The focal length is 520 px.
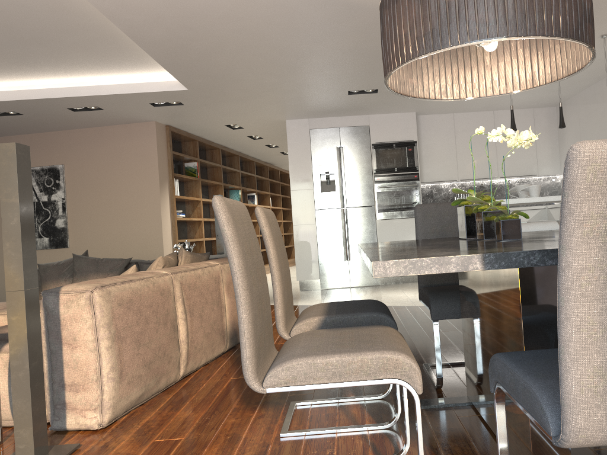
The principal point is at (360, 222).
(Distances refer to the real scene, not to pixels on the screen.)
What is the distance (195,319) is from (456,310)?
1641 millimetres

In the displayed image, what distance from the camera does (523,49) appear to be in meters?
1.81

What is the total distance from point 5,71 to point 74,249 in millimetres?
2760

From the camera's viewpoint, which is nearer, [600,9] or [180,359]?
[180,359]

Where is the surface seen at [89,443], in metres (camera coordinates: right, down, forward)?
(-1.16, 0.95, 2.23)

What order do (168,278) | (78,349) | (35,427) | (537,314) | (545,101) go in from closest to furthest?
(537,314)
(35,427)
(78,349)
(168,278)
(545,101)

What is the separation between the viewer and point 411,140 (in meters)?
7.63

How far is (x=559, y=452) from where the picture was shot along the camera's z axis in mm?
1586

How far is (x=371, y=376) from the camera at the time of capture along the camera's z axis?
57.7 inches

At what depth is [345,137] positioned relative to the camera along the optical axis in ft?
25.0

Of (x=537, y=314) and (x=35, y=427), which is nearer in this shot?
(x=537, y=314)

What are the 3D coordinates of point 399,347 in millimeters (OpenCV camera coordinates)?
(113, 371, 1546)

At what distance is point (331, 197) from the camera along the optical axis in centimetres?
760

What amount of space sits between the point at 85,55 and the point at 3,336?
3.36m

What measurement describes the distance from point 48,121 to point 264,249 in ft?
17.3

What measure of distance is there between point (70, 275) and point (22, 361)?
9.06 feet

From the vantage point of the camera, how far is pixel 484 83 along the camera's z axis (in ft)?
7.26

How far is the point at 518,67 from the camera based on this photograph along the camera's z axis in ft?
6.61

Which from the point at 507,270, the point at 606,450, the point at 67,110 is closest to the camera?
the point at 507,270

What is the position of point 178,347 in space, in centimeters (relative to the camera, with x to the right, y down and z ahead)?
(-106, 73, 303)

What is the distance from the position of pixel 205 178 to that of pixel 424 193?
12.7 ft

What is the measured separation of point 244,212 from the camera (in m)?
1.73

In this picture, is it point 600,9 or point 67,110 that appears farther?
point 67,110
